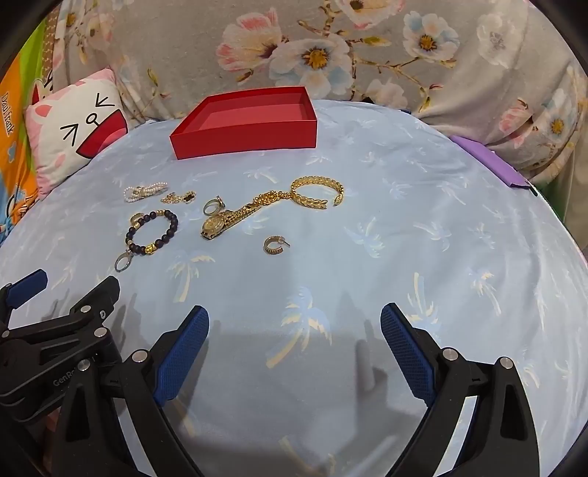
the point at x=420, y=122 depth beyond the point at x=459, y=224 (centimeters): 25.0
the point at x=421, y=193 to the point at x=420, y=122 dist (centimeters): 37.3
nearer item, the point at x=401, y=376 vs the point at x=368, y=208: point at x=401, y=376
